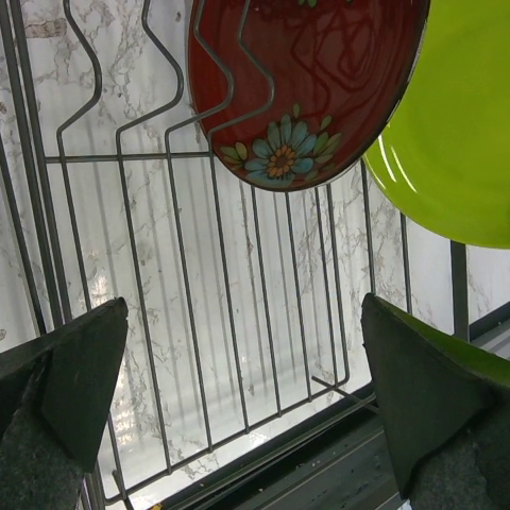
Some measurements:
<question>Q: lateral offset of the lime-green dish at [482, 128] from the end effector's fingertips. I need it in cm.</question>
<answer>13.2 cm to the right</answer>
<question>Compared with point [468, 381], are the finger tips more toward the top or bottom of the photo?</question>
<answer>top</answer>
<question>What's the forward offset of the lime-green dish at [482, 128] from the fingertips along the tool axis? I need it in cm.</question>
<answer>approx. 11.8 cm</answer>
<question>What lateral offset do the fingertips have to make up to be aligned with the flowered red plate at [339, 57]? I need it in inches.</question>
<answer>1.8 in to the right</answer>
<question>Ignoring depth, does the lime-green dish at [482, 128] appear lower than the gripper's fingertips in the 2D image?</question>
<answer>no</answer>
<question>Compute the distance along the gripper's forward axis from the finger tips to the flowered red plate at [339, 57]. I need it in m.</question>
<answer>approx. 0.119 m</answer>
